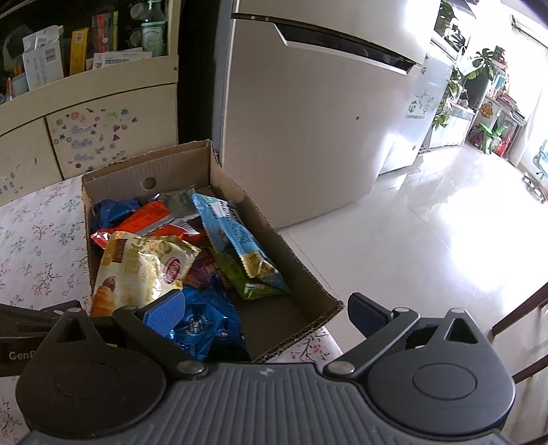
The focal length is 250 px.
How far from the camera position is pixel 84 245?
295 millimetres

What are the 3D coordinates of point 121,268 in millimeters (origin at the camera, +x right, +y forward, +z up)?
(-100, 154, -23)

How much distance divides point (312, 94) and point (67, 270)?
52.7cm

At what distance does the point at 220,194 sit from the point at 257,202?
0.843 ft

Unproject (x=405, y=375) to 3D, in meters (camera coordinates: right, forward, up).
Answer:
(0.034, 0.048, -0.035)

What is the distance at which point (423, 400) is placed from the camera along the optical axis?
0.128ft

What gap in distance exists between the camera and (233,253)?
250mm

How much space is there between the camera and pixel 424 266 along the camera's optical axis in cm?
76.5

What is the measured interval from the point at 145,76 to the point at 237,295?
1.351 feet

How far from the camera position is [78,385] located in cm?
4.0

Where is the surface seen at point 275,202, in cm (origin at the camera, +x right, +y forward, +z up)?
(2.2, 65.0, 8.1)

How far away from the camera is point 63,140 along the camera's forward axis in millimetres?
344

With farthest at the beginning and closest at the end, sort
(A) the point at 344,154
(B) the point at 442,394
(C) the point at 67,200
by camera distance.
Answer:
(A) the point at 344,154 > (C) the point at 67,200 > (B) the point at 442,394

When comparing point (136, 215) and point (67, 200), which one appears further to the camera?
point (67, 200)

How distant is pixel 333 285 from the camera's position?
66.9 centimetres

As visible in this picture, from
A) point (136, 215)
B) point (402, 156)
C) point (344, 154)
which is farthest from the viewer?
point (402, 156)

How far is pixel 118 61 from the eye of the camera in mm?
318

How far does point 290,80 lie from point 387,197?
76.8 cm

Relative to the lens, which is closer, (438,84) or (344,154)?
(344,154)

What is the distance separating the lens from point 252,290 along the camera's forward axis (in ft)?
0.756

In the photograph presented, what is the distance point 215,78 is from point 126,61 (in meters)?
0.187

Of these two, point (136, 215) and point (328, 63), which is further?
point (328, 63)

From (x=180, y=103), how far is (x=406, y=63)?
616 mm
